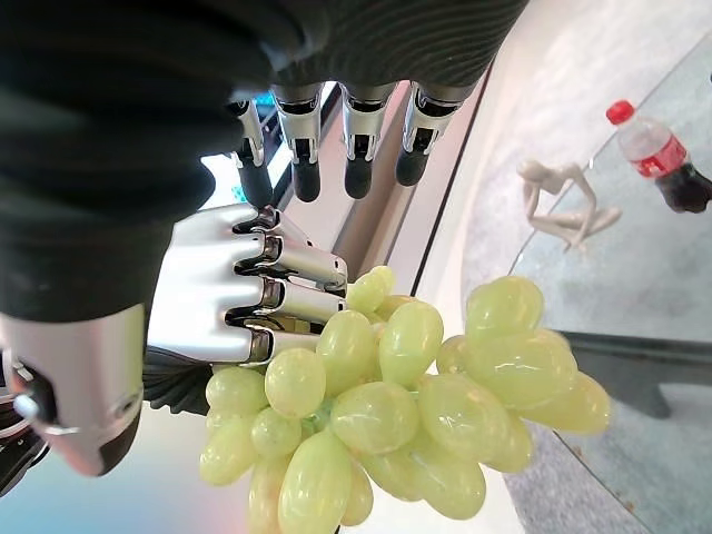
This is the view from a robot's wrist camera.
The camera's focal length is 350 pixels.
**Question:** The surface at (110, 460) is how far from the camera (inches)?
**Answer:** Approximately 3.0 in.

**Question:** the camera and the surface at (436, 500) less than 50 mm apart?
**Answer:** Nope.

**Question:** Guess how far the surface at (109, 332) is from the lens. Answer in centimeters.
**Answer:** Approximately 6.0 cm.

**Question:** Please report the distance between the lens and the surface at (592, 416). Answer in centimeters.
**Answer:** Approximately 9.2 cm.

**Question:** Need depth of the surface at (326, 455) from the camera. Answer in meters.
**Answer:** Approximately 0.100 m.

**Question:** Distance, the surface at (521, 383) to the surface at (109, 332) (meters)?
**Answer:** Approximately 0.089 m.

